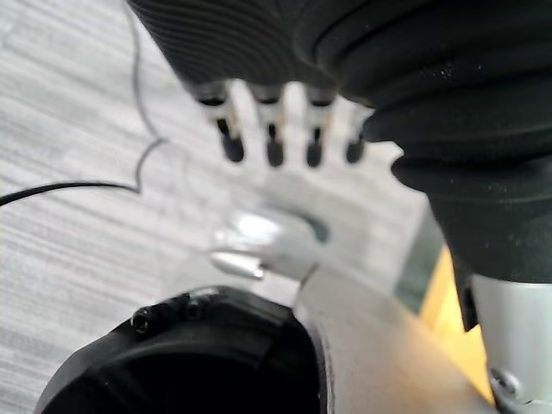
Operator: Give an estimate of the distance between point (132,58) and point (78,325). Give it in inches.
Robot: 20 inches
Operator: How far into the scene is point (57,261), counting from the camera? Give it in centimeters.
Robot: 47 centimeters
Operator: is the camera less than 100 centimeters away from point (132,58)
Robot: yes
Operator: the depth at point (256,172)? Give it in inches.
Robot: 21 inches
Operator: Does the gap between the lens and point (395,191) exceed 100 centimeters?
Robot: no
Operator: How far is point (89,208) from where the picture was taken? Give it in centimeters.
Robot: 48 centimeters
